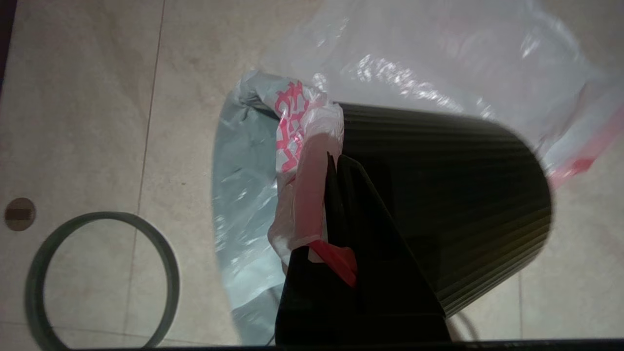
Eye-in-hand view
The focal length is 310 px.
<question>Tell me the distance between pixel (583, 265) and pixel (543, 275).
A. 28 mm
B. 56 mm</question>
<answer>B. 56 mm</answer>
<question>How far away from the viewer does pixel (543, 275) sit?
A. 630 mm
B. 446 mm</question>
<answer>B. 446 mm</answer>
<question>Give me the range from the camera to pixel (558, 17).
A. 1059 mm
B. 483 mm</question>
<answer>B. 483 mm</answer>
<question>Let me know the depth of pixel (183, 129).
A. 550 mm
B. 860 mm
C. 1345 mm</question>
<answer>A. 550 mm</answer>
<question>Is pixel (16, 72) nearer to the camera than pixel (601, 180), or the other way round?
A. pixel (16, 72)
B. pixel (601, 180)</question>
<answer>B. pixel (601, 180)</answer>
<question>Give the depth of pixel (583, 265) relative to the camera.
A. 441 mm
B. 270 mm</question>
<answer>A. 441 mm</answer>
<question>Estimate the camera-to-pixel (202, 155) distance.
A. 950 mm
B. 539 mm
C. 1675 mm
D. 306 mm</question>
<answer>B. 539 mm</answer>
